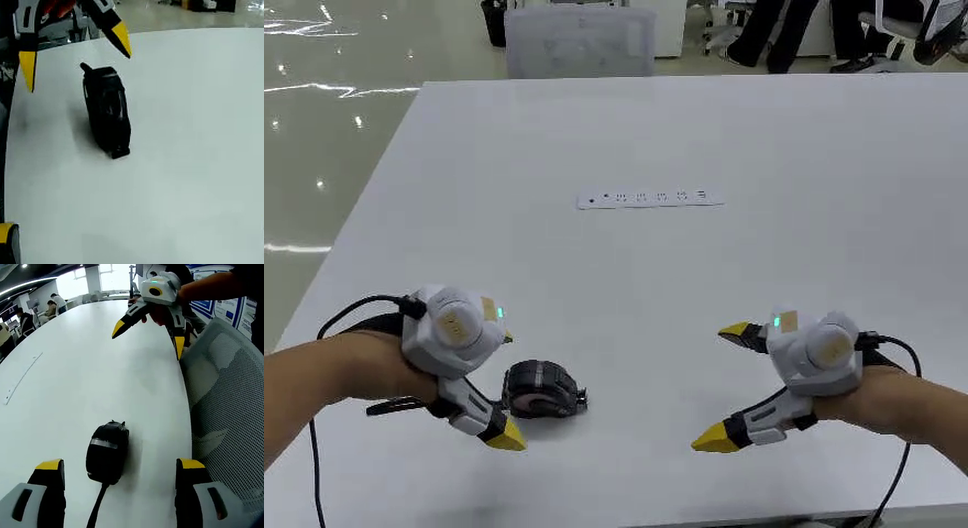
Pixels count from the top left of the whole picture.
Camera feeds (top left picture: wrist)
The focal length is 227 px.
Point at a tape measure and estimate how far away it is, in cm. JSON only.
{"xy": [106, 111], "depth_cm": 25.9}
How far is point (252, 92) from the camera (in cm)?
40.2
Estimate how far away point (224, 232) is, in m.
0.195
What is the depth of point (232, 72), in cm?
46.6
